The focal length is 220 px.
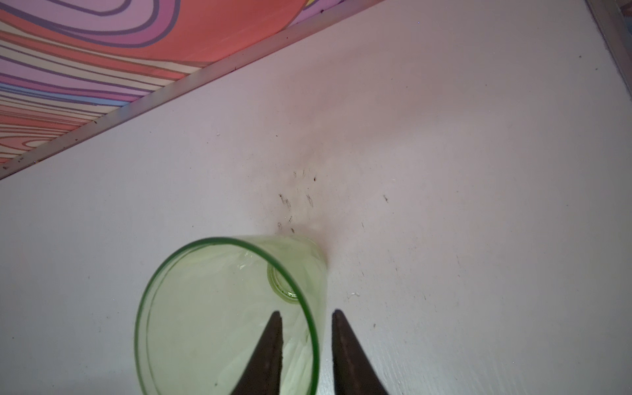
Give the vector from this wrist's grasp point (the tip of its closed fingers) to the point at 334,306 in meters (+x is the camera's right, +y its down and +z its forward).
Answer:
(0.032, 0.049, 0.120)

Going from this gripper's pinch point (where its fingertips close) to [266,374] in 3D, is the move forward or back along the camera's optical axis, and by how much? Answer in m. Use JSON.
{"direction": "back", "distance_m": 0.032}

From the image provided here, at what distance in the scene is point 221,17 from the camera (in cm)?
23.8

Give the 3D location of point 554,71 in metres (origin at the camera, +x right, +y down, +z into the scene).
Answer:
(0.215, -0.100, 0.190)

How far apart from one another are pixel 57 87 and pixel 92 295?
24.2 cm

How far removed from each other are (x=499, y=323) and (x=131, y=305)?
1.248 ft

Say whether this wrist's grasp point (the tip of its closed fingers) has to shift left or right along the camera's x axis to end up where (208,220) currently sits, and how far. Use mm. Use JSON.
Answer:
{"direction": "left", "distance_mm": 106}

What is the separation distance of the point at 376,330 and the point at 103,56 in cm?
39.3

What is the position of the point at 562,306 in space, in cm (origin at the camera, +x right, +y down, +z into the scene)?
(20.8, 8.2, 17.7)

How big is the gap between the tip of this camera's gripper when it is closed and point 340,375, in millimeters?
28

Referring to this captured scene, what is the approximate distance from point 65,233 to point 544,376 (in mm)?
532

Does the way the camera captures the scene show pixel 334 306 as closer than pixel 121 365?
Yes

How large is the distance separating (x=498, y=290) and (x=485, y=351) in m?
0.05

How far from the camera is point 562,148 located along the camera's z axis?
18.4 centimetres

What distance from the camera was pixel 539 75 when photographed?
0.630 feet

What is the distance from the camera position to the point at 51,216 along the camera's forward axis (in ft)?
1.00

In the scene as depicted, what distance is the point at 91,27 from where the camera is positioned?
0.709 ft

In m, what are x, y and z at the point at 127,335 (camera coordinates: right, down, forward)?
(-0.210, 0.156, 0.264)

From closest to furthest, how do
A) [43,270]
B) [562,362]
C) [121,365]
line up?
1. [562,362]
2. [121,365]
3. [43,270]

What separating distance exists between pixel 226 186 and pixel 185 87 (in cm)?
14.3

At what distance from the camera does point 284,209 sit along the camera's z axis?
23.3 centimetres

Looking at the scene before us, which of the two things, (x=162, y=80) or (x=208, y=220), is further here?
(x=162, y=80)

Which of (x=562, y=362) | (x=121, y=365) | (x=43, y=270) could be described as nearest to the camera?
(x=562, y=362)

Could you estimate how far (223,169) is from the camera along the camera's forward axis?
0.25 meters

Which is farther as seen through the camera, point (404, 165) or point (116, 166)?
point (116, 166)

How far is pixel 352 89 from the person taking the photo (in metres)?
0.23

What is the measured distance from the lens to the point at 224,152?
25.3cm
